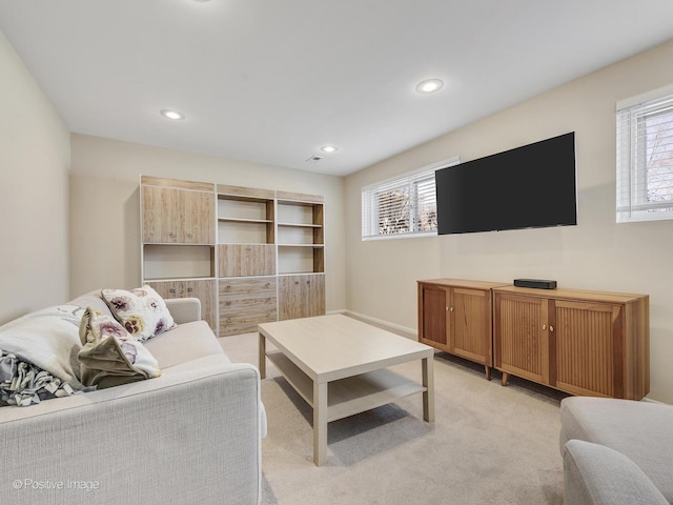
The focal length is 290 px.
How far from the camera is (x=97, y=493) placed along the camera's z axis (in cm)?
82

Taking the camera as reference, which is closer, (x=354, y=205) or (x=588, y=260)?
(x=588, y=260)

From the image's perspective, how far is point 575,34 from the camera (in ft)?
5.76

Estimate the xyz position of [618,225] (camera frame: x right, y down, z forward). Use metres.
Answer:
(1.96, -0.19, 2.03)

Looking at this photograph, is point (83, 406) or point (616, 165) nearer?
point (83, 406)

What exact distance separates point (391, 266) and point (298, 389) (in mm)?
2592

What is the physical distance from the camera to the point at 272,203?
4188 mm

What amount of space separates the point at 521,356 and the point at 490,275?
35.1 inches

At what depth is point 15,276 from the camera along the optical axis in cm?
181

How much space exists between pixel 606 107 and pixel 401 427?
2.62m

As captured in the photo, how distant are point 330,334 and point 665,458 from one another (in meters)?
1.65

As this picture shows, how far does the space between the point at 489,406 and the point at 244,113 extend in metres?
3.11

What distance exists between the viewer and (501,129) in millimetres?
2744

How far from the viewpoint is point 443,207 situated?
300 centimetres

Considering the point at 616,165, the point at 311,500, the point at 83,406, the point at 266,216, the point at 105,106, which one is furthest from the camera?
the point at 266,216

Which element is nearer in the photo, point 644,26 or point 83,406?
point 83,406

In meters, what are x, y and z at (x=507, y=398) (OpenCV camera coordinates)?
(1.23, 1.05, 2.10)

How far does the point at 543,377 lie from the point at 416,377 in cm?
88

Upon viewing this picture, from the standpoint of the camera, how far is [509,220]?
2.42m

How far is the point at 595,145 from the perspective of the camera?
84.6 inches

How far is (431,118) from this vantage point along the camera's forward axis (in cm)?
287

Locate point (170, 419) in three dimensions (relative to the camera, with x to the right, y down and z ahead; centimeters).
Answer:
(-51, 51, 90)

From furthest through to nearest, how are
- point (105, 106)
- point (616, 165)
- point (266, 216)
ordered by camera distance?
1. point (266, 216)
2. point (105, 106)
3. point (616, 165)
